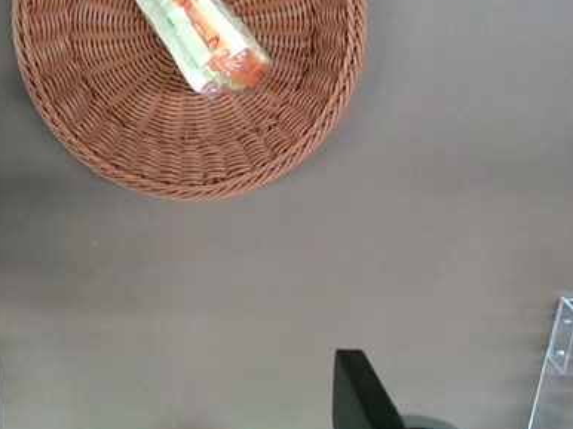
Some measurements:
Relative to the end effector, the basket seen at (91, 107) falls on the left.
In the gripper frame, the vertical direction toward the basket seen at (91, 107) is up.
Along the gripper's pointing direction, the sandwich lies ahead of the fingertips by 28.8 cm.
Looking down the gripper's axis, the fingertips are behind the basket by 38.7 cm.
